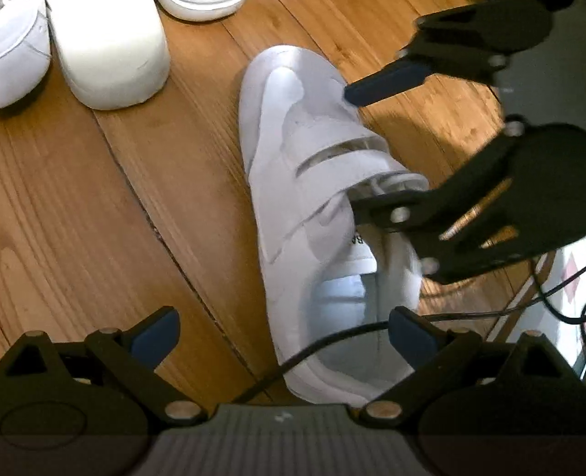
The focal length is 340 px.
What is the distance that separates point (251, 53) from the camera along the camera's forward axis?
260mm

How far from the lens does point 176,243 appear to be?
0.216 m

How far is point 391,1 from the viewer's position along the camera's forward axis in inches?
13.66

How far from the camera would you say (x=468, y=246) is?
11.9 centimetres

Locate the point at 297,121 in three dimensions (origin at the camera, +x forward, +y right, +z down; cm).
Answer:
(19.5, 0.3, -6.9)

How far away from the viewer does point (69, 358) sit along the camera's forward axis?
2.93 inches

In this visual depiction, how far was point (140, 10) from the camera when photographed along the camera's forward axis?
20.1 centimetres

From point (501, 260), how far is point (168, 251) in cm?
19.1

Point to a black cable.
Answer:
(324, 341)

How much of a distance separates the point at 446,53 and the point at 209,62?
184mm

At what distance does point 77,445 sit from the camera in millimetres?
44

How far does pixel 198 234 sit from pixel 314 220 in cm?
9.0

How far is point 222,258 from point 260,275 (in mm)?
28

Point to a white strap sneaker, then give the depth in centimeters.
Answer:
[301, 204], 17.7 centimeters

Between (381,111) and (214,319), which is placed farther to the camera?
(381,111)

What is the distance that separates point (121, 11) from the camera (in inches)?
7.68

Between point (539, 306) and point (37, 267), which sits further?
point (539, 306)

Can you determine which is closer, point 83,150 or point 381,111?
point 83,150

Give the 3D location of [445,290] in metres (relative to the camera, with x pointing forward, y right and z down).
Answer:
(0.292, 0.142, 0.049)
